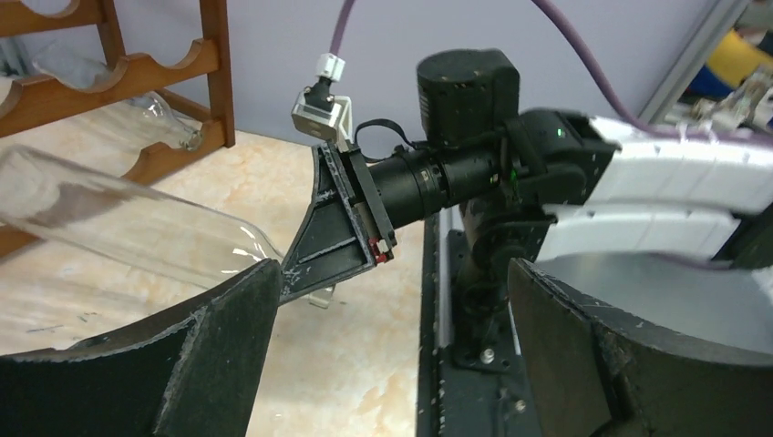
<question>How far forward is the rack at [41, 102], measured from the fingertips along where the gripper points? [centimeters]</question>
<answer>It's 21.8 centimeters.</answer>
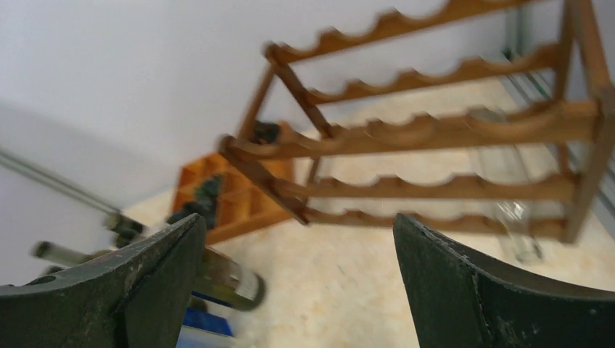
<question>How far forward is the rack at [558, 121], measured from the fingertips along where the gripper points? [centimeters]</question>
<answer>It's 11.4 centimeters.</answer>
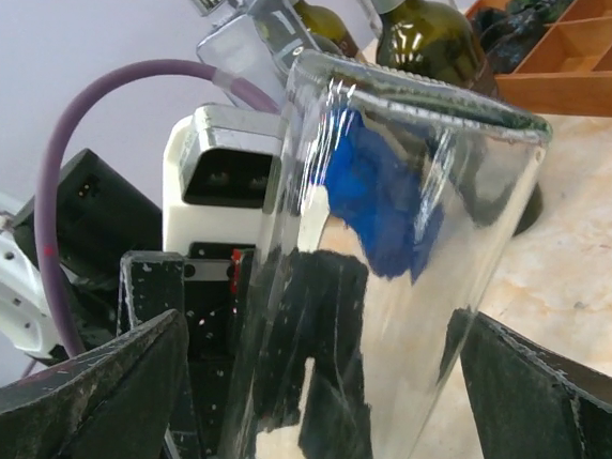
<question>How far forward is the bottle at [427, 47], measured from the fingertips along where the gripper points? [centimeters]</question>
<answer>It's 22.7 centimeters.</answer>
